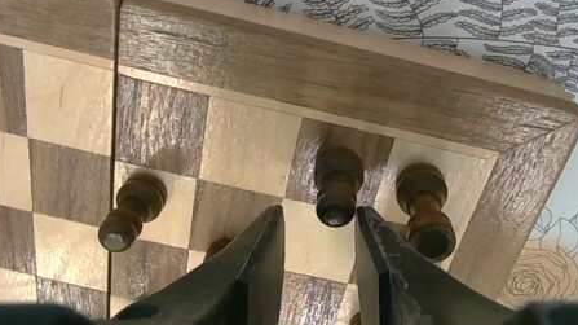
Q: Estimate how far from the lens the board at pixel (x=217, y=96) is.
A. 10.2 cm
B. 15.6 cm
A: B
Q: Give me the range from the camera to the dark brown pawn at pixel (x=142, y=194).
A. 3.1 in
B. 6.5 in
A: B
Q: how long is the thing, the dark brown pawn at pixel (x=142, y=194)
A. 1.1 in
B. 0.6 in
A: A
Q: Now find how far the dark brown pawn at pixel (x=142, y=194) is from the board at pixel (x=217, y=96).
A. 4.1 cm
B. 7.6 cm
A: A
